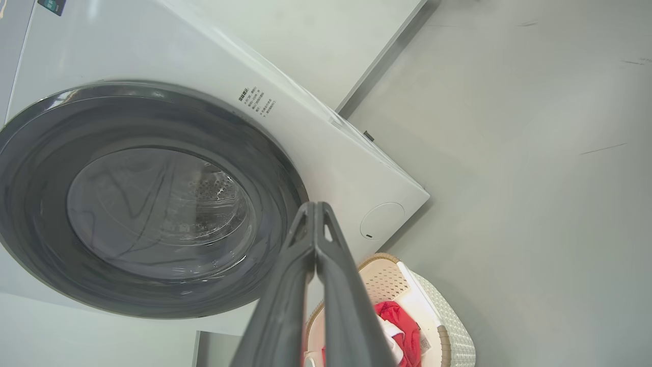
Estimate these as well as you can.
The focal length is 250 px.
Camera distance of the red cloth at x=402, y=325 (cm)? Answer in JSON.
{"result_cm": 47.1}
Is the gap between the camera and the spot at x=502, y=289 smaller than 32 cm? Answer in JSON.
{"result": false}
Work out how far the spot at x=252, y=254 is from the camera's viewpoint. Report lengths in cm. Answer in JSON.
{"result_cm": 50.6}
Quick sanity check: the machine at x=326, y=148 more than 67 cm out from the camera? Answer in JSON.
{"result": false}
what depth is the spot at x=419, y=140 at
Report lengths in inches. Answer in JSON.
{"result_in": 27.1}
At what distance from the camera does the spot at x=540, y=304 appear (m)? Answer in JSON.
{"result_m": 0.357}
